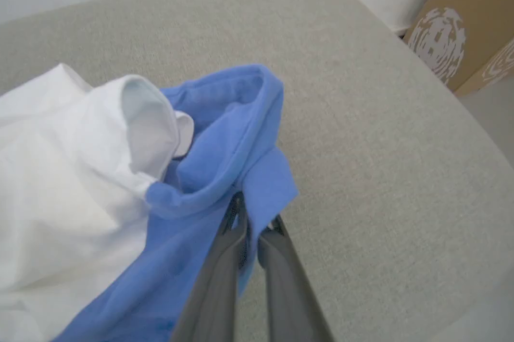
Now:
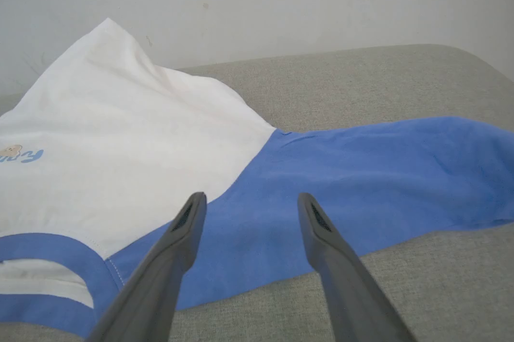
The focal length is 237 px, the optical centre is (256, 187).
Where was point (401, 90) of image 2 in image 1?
[245, 21]
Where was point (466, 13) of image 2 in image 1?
out of view
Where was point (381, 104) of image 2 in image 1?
[221, 40]
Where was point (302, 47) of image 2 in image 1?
out of view
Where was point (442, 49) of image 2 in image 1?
out of view
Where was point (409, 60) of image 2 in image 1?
out of view
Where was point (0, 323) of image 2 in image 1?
out of view
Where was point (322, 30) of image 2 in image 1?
out of view
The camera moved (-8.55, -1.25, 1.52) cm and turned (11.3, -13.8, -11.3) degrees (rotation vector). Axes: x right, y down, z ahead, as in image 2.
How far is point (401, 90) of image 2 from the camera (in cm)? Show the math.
Match in image 1: (245, 21)
Lens distortion: small
Without the rotation = (245, 21) rotated by (-11.3, 13.8, 11.3) degrees = (327, 85)
Shift in x = 327 − 401 = -74 px
Pixels from centre = 327 − 256 = 71 px
Depth = (focal length × move right − pixels from centre × move ahead) / shift = (237 × (-8.55) − 71 × 1.52) / (-74) = (-2026.35 − 107.92) / (-74) = -2134.27 / (-74) = 28.8 cm
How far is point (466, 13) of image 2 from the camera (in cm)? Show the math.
Match in image 1: out of view, so can't triangulate
Estimated depth ≈ 44.5 cm
